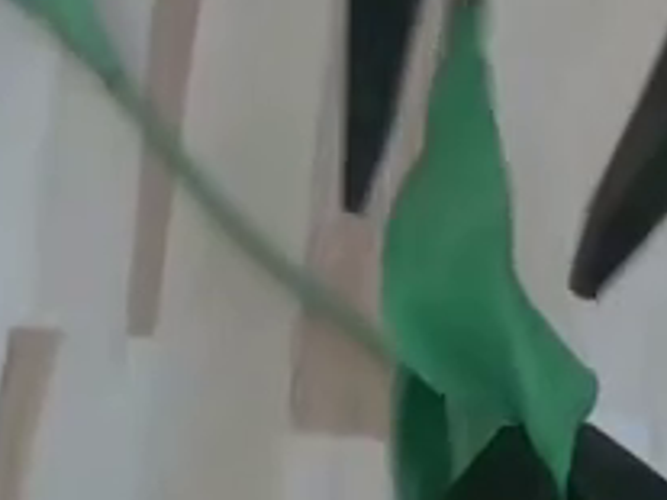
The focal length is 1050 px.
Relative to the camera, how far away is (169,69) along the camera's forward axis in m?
0.358

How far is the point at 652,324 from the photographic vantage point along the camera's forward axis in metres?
0.332

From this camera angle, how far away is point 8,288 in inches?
13.20

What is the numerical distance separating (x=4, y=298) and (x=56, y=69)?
79 mm

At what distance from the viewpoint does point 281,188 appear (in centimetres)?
34.6

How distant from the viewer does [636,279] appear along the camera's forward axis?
33.7 centimetres

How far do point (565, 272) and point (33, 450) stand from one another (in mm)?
174

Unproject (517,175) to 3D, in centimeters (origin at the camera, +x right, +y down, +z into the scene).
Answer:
(6.2, -2.5, 34.8)

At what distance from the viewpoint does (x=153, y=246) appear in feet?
1.114

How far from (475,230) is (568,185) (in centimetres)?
23.8

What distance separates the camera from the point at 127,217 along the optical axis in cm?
34.2

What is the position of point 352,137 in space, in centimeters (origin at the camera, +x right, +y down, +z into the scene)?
(0.3, -1.7, 16.4)

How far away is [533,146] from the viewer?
0.352m

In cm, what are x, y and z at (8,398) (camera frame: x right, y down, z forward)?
(-9.7, 4.5, 32.5)

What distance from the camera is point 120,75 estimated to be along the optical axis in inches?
14.03

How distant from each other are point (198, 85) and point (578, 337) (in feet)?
0.493
